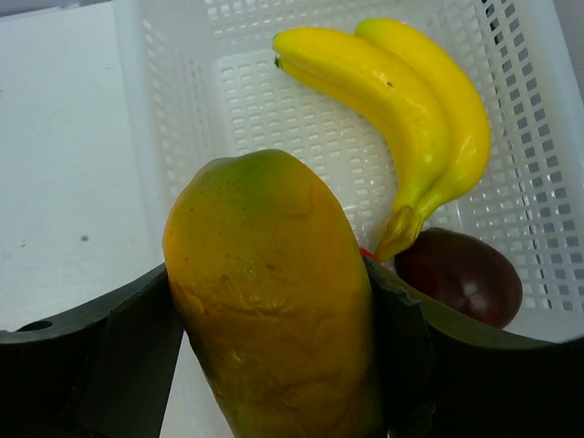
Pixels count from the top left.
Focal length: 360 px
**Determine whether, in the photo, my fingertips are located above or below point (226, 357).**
Above

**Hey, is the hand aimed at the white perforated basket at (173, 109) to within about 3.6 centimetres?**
Nope

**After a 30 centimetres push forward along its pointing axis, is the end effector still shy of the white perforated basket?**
Nope

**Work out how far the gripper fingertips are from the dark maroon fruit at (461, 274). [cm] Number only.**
14.7

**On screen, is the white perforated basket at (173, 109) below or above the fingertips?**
Above

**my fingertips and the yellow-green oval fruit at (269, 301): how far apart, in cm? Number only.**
5.8

